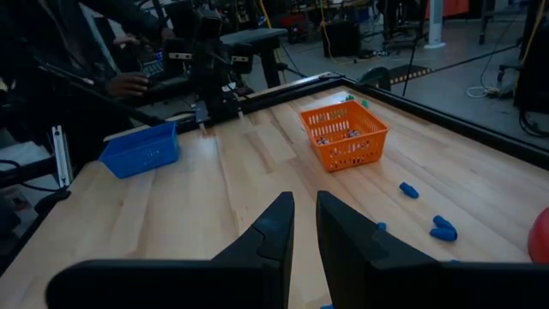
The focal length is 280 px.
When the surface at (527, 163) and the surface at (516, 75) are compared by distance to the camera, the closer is the surface at (527, 163).
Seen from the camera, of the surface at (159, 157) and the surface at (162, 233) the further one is the surface at (159, 157).
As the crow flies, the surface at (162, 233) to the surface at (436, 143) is 44.2 cm.
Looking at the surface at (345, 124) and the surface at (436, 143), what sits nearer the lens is the surface at (436, 143).
